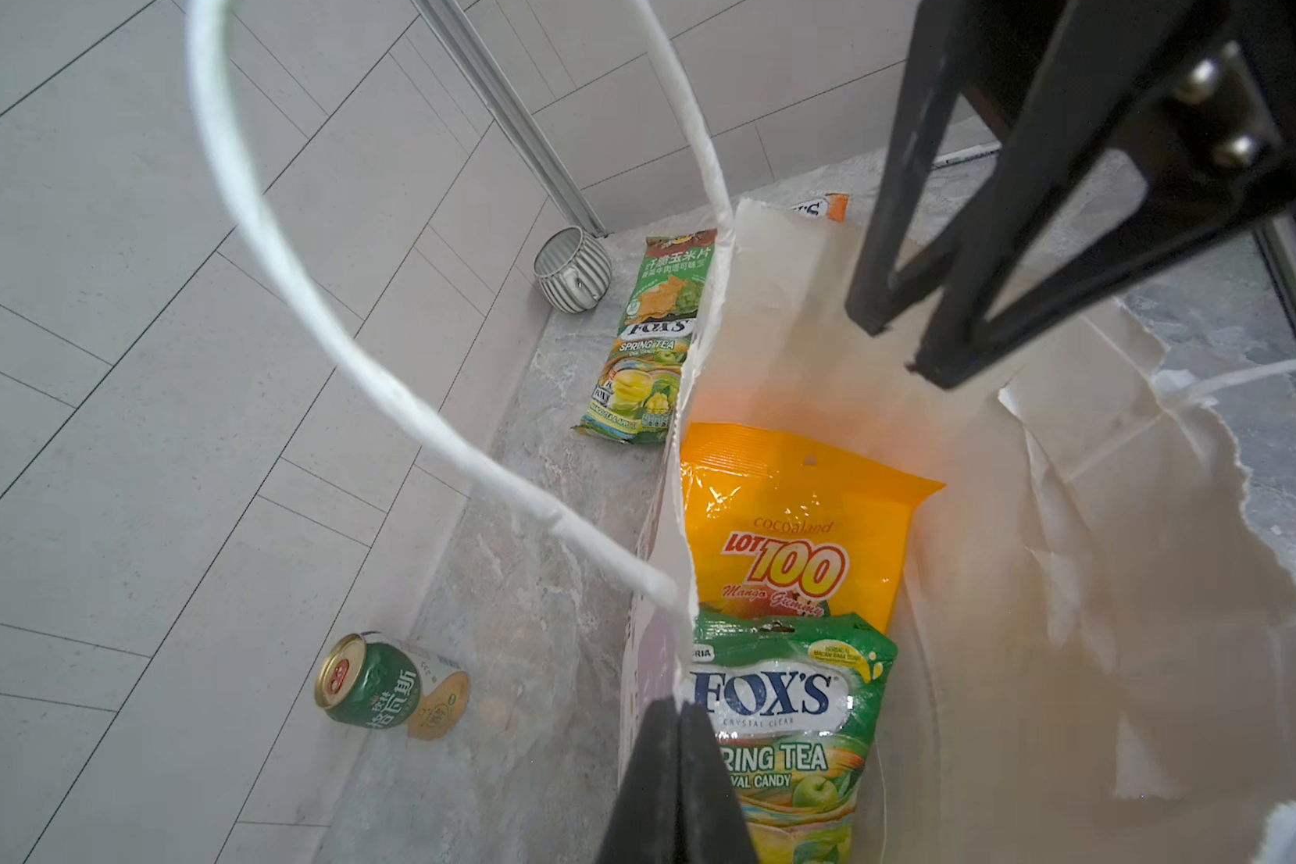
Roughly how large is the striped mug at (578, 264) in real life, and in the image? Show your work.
True span ≈ 9.8 cm
Opposite edges: (546, 297), (600, 243)
Apparent span = √((600 − 546)² + (297 − 243)²) = 76 px
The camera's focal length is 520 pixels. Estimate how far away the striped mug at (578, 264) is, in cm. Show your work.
Depth = focal length × true span ÷ apparent span = 520 × 9.8 ÷ 76 = 67.1 cm
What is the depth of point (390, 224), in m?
0.612
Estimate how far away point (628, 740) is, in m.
0.219
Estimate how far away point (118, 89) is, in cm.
42.6
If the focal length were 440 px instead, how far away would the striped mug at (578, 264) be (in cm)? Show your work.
Depth = focal length × true span ÷ apparent span = 440 × 9.8 ÷ 76 = 56.7 cm
